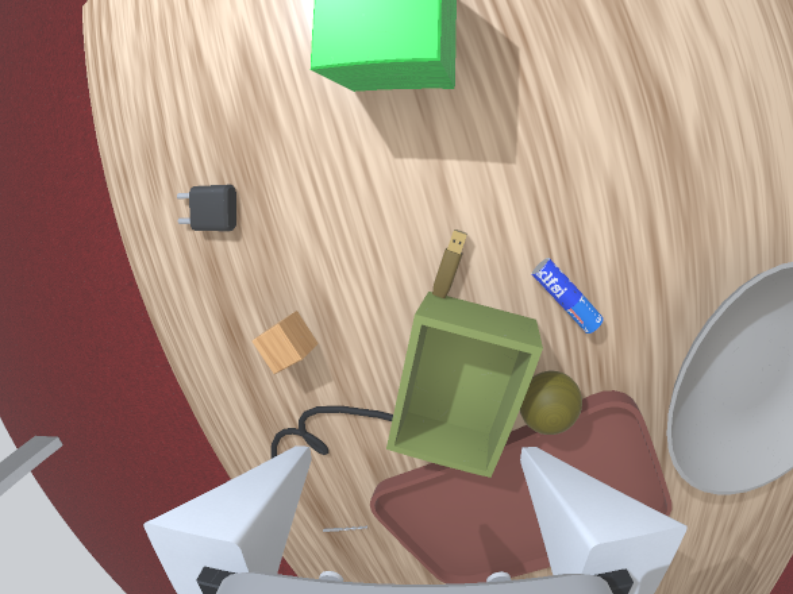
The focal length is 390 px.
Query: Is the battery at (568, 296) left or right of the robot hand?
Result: For the battery at (568, 296), it's right.
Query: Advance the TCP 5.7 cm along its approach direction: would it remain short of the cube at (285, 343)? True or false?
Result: True
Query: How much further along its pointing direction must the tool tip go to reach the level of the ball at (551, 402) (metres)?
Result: Still 0.073 m.
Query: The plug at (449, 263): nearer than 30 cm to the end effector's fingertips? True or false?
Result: True
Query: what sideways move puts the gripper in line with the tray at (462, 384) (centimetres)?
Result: Maybe 3.1 cm right.
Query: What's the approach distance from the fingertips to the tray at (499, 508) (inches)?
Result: 5.0 in forward.
